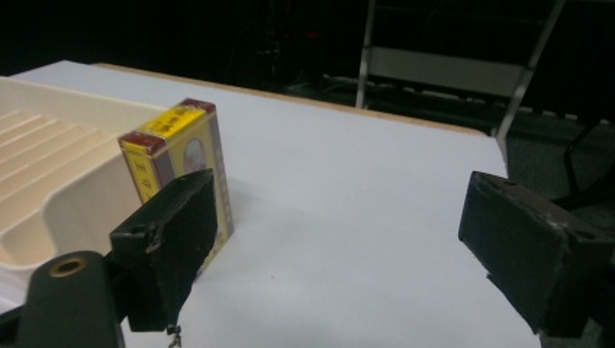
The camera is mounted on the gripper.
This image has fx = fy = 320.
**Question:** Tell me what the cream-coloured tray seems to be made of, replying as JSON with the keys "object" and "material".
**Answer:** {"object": "tray", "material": "plastic"}

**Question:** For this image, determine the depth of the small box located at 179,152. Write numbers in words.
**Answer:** Eighteen centimetres

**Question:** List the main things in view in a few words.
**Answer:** Tray, small box, table, gripper fingers, metal frame

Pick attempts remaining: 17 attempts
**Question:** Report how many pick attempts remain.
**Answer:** There are 17 pick attempts remaining.

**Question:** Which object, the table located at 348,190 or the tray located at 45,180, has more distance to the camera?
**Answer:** The table

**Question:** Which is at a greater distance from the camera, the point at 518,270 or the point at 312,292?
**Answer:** The point at 312,292

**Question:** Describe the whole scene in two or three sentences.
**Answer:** A white tabletop holds a cream-coloured tray on the left, with a small yellow and dark red box standing beside it. Two dark gripper fingers reach in from the left and right sides of the view. The background is dark, with a pale metal frame, perhaps a chair, behind the table.

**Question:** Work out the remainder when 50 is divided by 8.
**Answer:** The remainder is 2, since 8 times 6 is 48.

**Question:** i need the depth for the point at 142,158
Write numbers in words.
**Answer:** Seventeen centimetres

